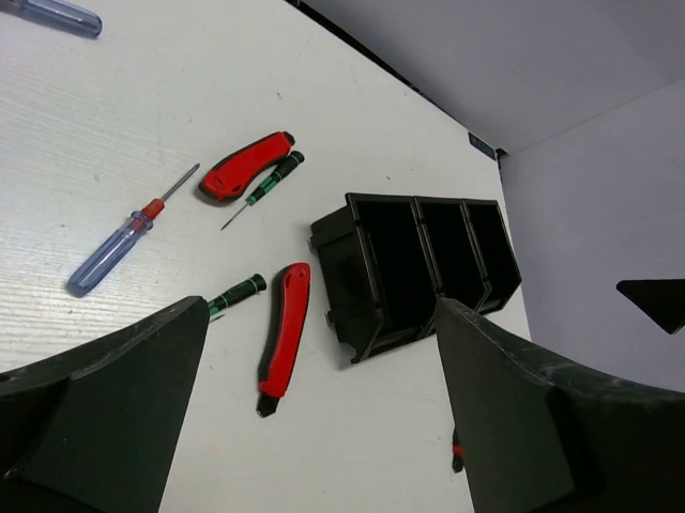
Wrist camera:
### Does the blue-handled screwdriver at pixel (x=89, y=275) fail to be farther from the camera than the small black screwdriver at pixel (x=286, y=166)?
Yes

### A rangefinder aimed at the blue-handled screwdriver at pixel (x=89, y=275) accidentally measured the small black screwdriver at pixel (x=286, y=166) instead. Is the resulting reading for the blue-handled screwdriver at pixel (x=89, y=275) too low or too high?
Too high

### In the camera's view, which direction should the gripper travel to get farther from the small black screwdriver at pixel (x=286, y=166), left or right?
Right

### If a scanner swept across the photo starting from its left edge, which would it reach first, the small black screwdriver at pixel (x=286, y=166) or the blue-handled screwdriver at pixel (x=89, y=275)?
The blue-handled screwdriver

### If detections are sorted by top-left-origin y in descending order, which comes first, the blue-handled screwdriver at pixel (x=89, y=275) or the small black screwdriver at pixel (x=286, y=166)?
The blue-handled screwdriver

